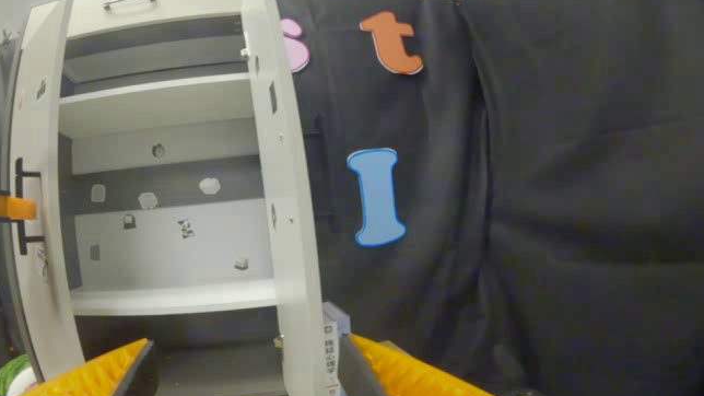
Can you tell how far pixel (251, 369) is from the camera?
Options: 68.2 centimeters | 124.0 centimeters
68.2 centimeters

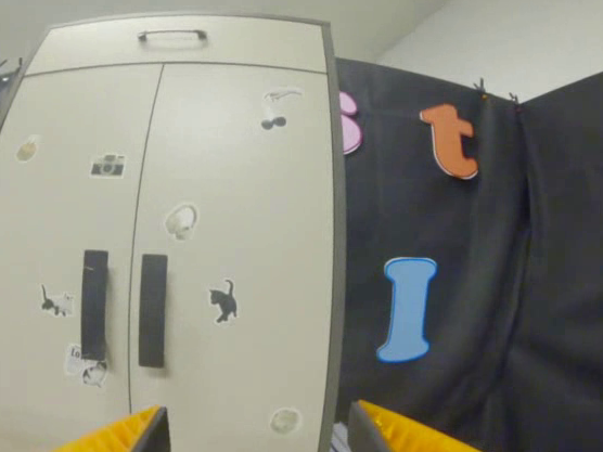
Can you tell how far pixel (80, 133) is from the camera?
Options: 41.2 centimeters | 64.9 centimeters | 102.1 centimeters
41.2 centimeters

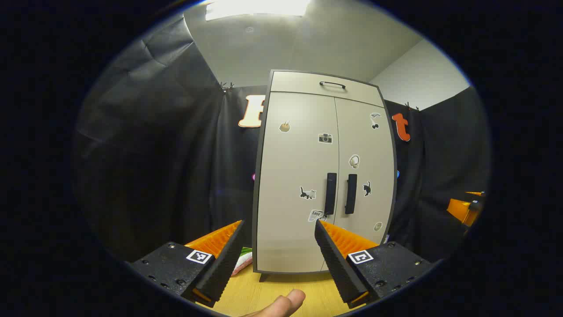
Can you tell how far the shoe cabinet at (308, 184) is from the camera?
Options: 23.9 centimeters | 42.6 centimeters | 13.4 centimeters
42.6 centimeters

